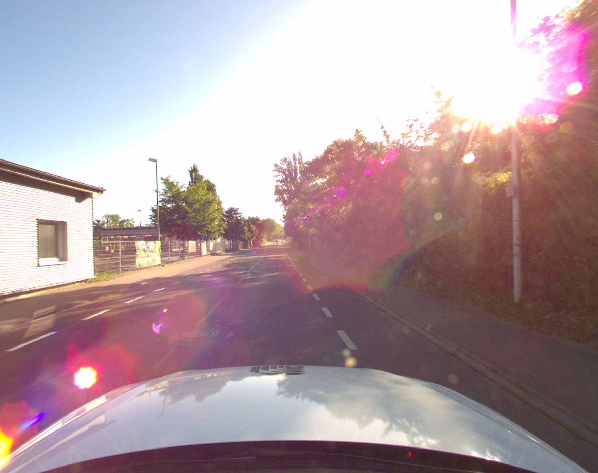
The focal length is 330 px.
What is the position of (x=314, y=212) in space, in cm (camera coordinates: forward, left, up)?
(2261, -97, 158)

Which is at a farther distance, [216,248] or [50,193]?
[216,248]

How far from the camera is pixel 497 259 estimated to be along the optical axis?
690 cm

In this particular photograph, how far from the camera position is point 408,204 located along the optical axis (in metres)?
10.2

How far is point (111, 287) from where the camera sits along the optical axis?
11.4 metres

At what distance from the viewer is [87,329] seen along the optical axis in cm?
559

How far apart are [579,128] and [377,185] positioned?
10.9 m

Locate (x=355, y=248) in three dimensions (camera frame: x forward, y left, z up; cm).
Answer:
(1894, -308, -65)

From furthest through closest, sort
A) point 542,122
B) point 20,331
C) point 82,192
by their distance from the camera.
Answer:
point 82,192, point 20,331, point 542,122

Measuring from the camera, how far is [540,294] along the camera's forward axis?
239 inches

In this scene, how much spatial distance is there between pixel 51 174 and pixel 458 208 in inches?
463

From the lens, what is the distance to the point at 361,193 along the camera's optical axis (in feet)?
51.1

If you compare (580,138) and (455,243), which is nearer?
(580,138)

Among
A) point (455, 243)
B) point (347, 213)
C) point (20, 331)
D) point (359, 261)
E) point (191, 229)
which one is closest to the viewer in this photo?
point (20, 331)

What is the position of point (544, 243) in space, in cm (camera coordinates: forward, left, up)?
(588, -408, -12)

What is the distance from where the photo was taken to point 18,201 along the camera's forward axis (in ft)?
29.7

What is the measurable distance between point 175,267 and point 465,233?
1684 cm

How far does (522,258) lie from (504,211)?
3.10 ft

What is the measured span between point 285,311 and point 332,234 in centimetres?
1816

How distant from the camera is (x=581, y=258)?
513 centimetres

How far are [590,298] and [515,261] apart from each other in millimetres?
1325

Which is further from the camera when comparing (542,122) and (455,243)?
(455,243)

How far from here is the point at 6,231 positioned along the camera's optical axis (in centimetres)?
858
